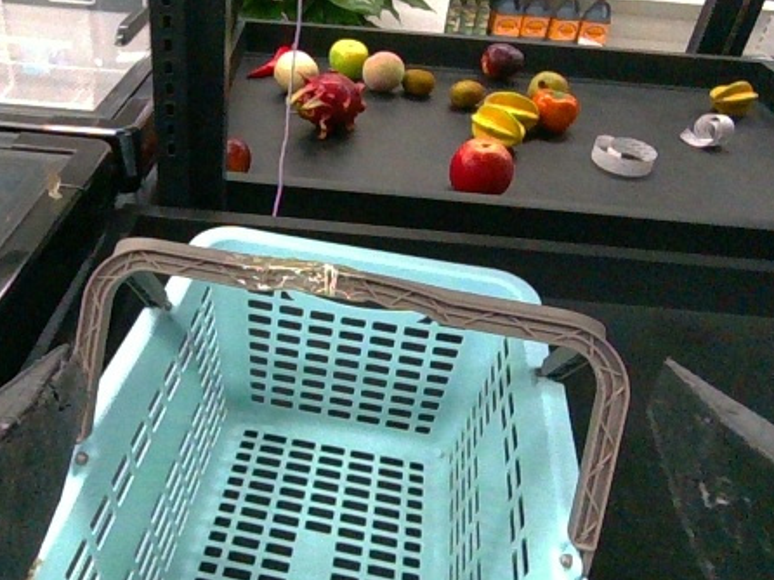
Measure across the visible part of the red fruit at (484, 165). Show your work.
Physical size ≈ 9.3 cm
Edge pixels: (450, 165), (512, 165)
Size in pixels = 512 - 450 = 62 px
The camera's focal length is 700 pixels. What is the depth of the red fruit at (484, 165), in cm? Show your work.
Distance = focal length · physical size / size in pixels = 700 · 9.3 / 62 = 105.0 cm
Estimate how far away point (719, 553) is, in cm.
8.4
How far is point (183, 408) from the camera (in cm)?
54.2
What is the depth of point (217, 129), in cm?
84.2
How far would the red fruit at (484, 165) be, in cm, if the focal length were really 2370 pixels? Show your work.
Distance = focal length · physical size / size in pixels = 2370 · 9.3 / 62 = 355.5 cm
